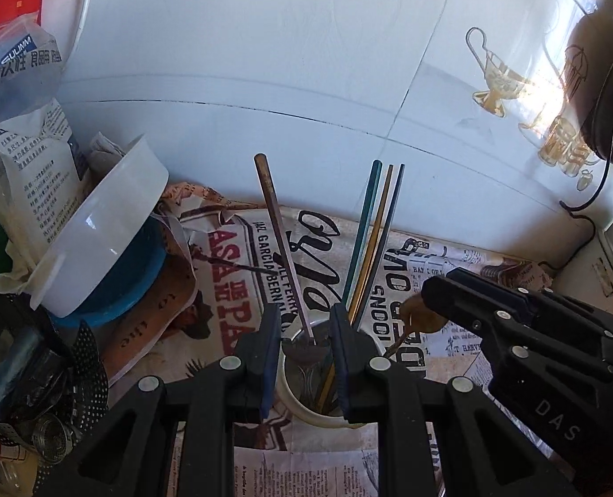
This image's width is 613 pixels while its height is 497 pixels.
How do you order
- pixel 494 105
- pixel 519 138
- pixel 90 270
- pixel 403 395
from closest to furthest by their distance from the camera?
pixel 403 395, pixel 90 270, pixel 494 105, pixel 519 138

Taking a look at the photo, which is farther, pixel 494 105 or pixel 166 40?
pixel 494 105

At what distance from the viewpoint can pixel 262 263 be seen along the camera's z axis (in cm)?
34.1

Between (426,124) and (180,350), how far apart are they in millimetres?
353

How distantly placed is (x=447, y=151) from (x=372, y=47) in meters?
0.15

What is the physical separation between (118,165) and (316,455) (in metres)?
0.30

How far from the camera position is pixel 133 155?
162 millimetres

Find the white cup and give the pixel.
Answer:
(301,406)

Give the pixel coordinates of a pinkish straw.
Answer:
(292, 272)

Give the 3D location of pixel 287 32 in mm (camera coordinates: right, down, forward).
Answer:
(-17, -188, 182)

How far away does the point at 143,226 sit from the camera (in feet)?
0.81

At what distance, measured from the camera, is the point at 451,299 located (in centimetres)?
11.3

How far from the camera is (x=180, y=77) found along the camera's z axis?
20.8 centimetres

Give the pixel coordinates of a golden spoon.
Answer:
(418, 319)

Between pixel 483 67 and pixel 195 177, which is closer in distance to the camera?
pixel 483 67

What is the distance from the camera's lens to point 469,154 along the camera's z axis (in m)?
0.27

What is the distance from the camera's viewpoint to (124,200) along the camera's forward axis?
0.15 m

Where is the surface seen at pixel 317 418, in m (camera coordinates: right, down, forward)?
(0.007, 0.117, 0.161)

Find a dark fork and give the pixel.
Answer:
(306, 349)

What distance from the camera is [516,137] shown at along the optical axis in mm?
243

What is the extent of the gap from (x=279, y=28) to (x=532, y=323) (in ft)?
0.93

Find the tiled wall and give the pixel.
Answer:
(261, 69)
